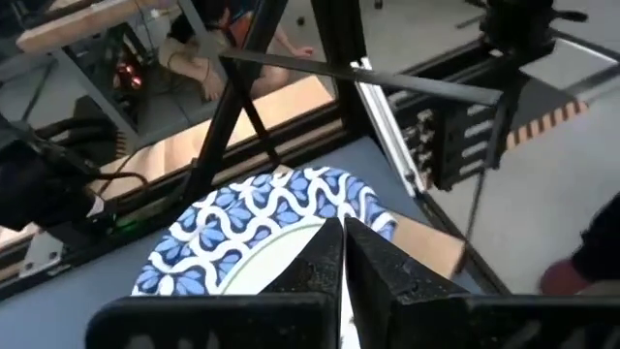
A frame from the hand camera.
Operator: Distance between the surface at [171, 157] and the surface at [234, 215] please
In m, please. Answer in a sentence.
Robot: A straight line from the surface at [171, 157] to the surface at [234, 215] would be 0.225 meters long.
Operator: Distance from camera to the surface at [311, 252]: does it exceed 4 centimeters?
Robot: yes
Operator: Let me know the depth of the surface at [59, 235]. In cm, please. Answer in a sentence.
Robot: The surface at [59, 235] appears at a camera distance of 34.3 centimeters.
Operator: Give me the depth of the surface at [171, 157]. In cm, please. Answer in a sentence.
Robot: The depth of the surface at [171, 157] is 44.1 centimeters.
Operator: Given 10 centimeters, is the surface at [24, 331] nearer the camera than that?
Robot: no
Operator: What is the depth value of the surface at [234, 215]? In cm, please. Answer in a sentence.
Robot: The distance between the lens and the surface at [234, 215] is 26.9 centimeters.
